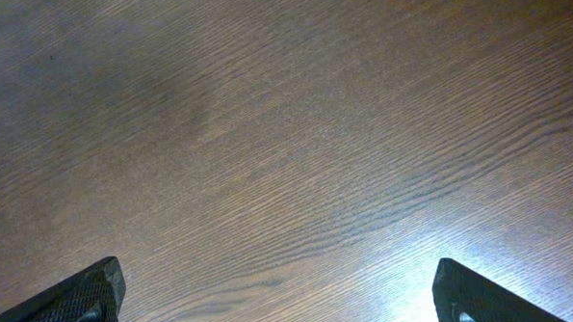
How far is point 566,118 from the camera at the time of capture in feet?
0.861

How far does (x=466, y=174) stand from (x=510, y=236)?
0.204 ft

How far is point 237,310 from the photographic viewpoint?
0.861ft

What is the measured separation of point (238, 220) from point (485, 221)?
0.676 ft

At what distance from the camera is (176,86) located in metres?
0.271

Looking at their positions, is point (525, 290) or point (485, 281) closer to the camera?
point (485, 281)

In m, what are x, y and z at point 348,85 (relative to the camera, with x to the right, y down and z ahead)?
(0.053, -0.065, 0.268)

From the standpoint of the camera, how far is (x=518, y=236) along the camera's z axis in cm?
26.0

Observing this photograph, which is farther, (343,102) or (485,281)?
(343,102)

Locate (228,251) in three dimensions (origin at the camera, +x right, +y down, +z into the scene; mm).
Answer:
(-49, 76, 264)

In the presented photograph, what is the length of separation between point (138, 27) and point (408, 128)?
0.253 metres

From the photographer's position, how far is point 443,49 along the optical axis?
0.267m

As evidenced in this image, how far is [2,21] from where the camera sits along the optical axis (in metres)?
0.276

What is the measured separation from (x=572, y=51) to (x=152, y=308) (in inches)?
16.35

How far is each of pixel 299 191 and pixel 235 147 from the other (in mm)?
67

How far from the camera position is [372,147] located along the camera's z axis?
0.870 ft

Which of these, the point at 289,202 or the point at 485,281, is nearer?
the point at 485,281

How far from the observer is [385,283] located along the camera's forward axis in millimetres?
261

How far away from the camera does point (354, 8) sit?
27.0 cm

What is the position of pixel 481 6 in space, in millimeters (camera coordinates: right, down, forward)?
(167, -132, 268)

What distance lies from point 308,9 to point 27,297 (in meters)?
0.352
